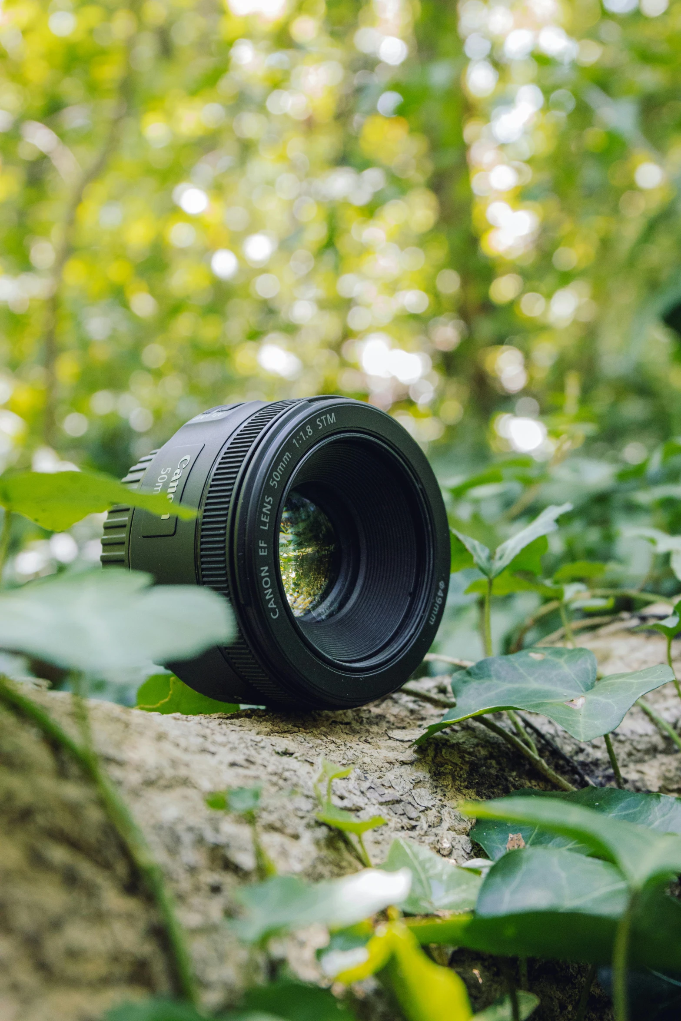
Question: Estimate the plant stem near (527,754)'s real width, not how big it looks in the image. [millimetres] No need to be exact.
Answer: 2 mm

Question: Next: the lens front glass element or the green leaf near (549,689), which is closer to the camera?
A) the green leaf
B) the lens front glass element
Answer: A)

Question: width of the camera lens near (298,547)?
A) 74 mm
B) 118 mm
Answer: A)

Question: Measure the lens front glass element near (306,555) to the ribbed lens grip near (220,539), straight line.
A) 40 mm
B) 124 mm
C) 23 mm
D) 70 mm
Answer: A)

